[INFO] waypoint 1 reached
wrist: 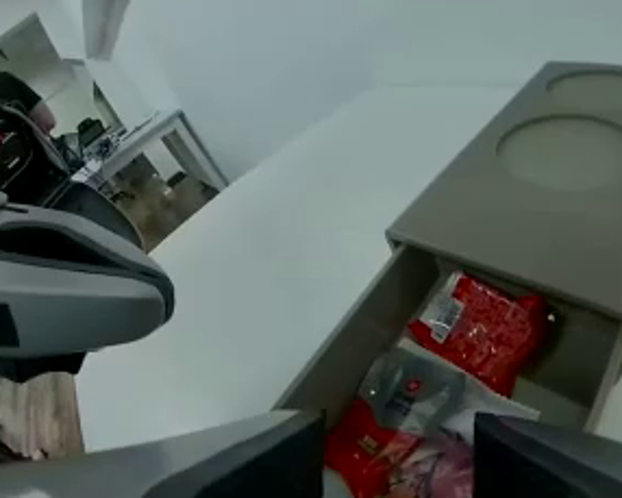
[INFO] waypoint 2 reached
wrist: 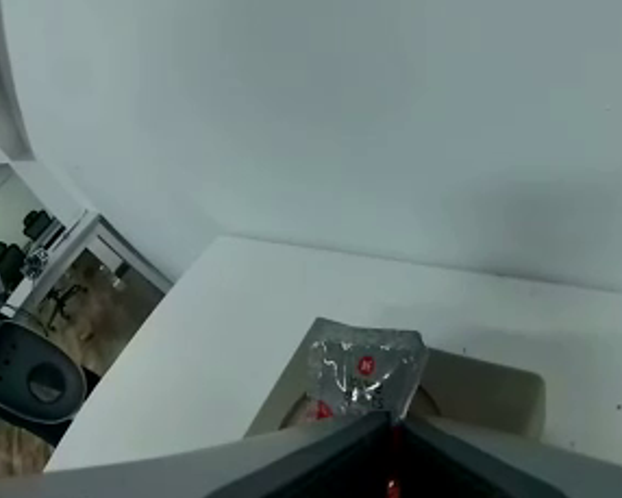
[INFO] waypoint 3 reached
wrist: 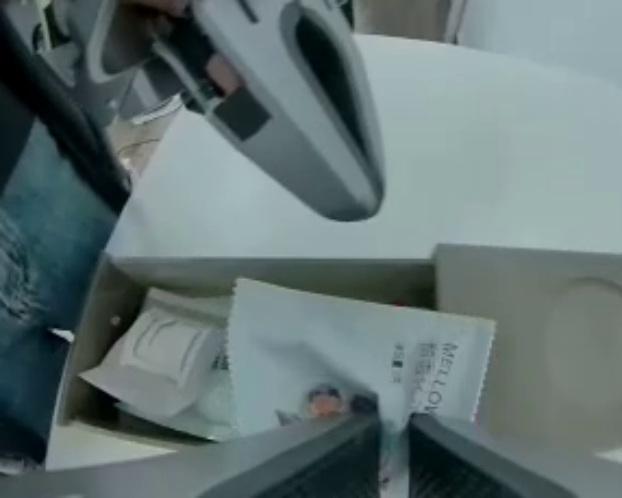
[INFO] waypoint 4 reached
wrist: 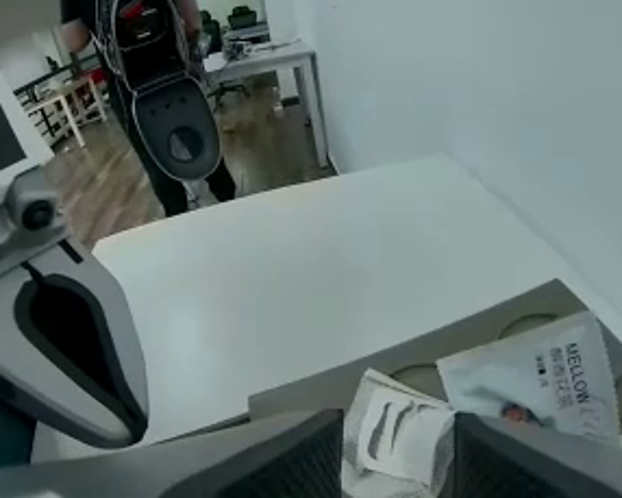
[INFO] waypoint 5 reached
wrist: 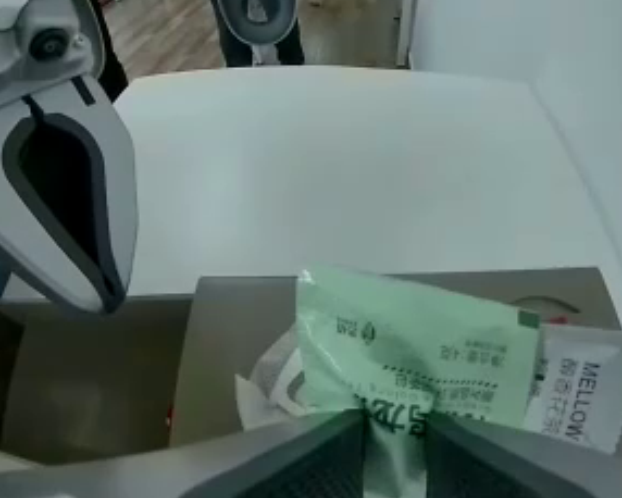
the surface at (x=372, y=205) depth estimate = 287 mm
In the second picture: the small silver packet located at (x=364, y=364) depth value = 122 mm
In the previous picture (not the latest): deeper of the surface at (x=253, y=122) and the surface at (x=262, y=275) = the surface at (x=253, y=122)
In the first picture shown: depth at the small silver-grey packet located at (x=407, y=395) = 137 mm
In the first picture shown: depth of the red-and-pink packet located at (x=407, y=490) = 108 mm
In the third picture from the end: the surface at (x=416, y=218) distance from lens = 262 mm
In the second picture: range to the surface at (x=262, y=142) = 272 mm
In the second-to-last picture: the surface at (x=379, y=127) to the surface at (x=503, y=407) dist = 906 mm
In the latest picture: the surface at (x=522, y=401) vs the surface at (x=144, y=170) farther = the surface at (x=144, y=170)
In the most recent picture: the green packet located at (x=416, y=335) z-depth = 105 mm
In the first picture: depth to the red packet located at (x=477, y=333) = 141 mm
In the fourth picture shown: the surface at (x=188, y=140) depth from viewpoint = 1530 mm
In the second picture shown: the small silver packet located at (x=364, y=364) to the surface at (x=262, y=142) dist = 209 mm
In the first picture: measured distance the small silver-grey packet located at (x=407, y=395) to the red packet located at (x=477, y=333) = 45 mm
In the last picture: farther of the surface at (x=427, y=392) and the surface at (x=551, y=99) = the surface at (x=551, y=99)
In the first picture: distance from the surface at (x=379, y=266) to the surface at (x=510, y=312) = 116 mm
